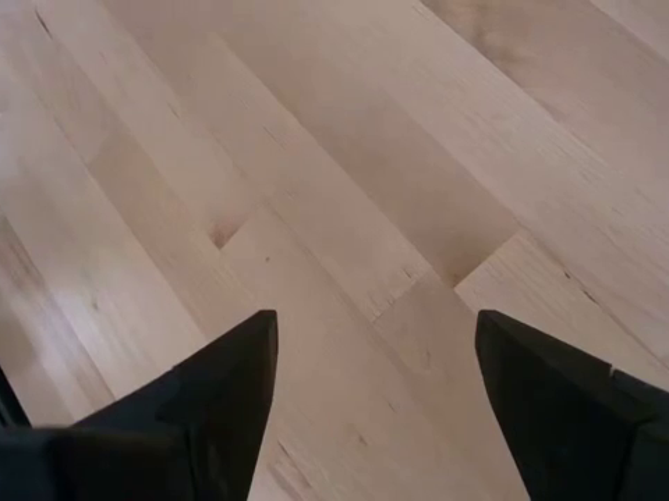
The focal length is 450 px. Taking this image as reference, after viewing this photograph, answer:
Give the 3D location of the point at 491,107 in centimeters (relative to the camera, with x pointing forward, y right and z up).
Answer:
(22.5, 7.9, 7.2)

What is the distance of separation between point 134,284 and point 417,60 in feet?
0.781

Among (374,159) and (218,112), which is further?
(218,112)

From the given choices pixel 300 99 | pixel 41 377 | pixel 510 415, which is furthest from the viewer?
pixel 41 377

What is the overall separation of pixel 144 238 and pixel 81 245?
0.063m

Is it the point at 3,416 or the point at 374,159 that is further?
the point at 3,416

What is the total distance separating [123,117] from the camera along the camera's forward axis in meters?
0.325

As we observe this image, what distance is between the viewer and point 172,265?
30.5cm

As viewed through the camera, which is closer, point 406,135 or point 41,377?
point 406,135

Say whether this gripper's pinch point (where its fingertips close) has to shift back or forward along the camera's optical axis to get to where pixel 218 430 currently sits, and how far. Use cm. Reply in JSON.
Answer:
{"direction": "back", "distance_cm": 4.4}

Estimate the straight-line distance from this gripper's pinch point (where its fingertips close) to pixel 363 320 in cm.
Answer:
14.4

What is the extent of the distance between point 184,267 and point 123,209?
0.230ft

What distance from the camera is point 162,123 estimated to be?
0.311 m

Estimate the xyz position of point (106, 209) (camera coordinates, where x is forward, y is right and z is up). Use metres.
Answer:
(0.331, -0.167, 0.030)

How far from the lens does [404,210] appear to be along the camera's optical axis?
0.795 feet

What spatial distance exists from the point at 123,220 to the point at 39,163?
4.12 inches

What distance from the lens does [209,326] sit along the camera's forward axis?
0.293 meters

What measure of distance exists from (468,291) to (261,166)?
0.472 feet

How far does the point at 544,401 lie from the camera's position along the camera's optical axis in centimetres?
7.7

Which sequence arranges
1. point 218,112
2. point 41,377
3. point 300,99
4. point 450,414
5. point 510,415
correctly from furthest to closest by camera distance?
1. point 41,377
2. point 218,112
3. point 300,99
4. point 450,414
5. point 510,415

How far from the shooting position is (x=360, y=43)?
0.833 ft

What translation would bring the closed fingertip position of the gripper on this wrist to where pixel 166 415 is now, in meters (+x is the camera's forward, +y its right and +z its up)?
(-0.051, -0.034, -0.003)

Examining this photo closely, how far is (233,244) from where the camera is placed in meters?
0.286

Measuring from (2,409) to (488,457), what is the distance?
0.381 m

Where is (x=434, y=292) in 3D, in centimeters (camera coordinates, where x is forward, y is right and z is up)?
(23.6, 5.2, -2.2)

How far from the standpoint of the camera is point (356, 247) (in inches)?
9.96

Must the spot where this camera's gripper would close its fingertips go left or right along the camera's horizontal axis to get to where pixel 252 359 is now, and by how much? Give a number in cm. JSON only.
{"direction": "left", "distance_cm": 2.6}
